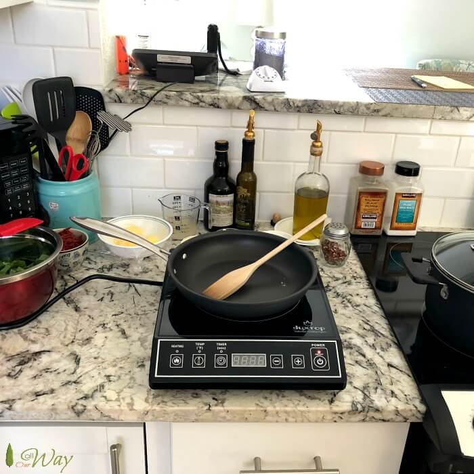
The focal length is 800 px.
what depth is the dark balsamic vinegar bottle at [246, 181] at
roughly 1.79m
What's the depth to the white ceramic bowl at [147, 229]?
roughly 1.80m
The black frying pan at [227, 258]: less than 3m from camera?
yes
